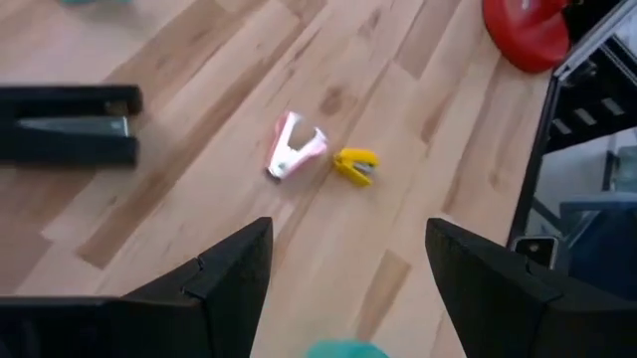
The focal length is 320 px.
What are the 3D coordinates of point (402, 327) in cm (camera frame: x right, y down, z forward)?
(7.4, 13.1, 28.9)

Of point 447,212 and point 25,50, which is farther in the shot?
point 447,212

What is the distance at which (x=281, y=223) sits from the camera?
268 mm

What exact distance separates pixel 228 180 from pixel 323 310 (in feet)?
0.43

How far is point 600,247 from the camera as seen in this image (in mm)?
935

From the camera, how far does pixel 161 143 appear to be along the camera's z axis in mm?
246

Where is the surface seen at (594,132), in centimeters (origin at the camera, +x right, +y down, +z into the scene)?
(54.0, -9.8, 62.8)

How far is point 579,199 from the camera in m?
1.02

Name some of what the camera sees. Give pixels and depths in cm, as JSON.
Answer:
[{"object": "pink staple remover", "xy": [286, 159], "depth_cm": 26.8}, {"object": "stapler", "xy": [65, 124], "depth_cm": 20.3}]

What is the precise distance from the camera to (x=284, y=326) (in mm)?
249

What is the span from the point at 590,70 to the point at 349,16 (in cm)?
47.5

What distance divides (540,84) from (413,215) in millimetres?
328

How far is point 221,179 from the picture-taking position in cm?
25.7

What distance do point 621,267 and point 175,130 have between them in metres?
1.13

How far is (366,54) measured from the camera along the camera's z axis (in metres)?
0.35

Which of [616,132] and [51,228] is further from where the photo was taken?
[616,132]

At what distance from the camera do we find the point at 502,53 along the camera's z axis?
0.45m

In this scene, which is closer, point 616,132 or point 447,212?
point 447,212
